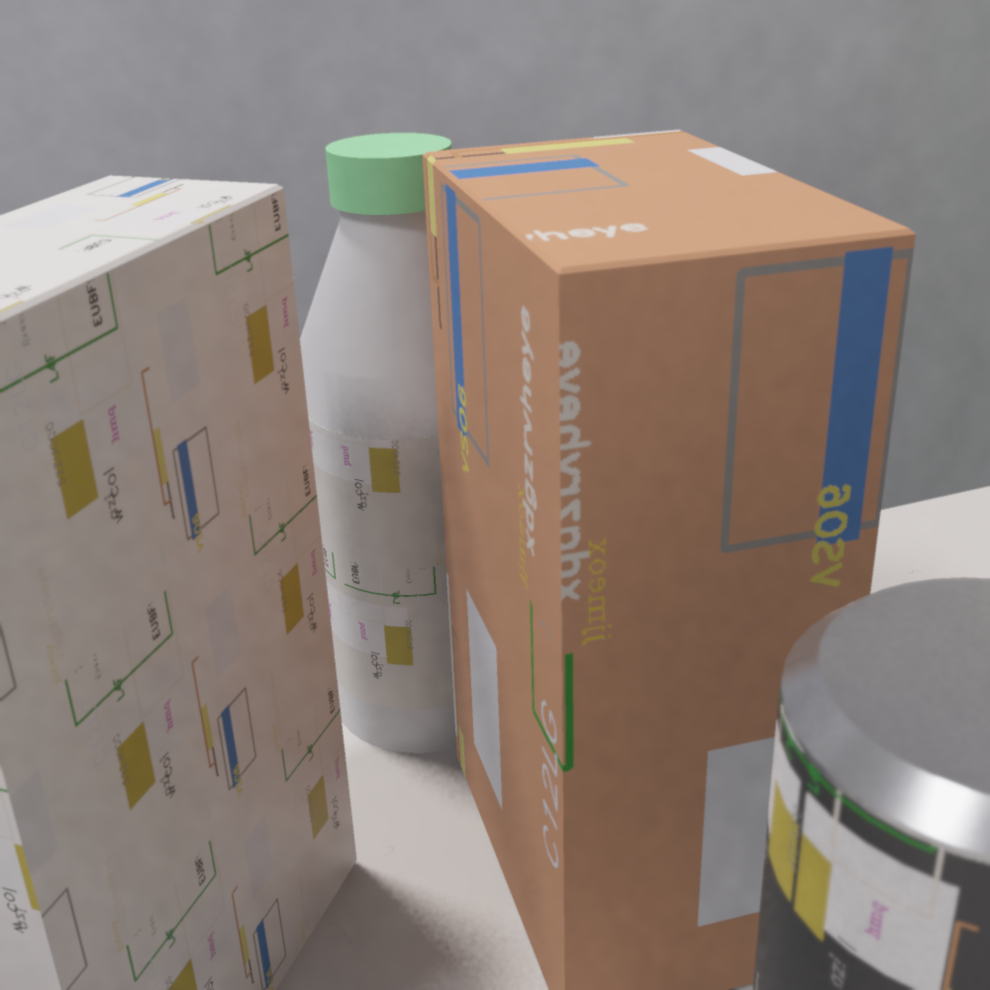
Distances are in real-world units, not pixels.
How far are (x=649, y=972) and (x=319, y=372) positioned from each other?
15.6 cm

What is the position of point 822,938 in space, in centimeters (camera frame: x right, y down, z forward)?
(3.8, 5.1, 14.1)

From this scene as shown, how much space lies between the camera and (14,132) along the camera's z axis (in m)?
0.619

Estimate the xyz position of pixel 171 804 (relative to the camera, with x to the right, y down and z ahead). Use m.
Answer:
(-0.058, 0.055, 0.218)

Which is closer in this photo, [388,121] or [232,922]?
[232,922]

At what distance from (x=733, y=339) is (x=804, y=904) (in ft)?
0.295

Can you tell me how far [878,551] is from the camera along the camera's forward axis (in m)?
0.432

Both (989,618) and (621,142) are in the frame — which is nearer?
(989,618)

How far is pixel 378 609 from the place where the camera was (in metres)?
0.321

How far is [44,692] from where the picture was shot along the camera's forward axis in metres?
0.181

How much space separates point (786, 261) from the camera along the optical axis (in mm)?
192

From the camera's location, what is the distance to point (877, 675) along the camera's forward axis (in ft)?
0.463

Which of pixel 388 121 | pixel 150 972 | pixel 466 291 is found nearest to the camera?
pixel 150 972

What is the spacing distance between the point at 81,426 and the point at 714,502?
103 millimetres

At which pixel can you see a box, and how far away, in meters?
[646, 518], 0.206 meters

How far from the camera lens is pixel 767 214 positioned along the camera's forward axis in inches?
8.15

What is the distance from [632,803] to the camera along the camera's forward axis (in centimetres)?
23.3

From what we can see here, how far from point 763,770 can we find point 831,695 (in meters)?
0.107
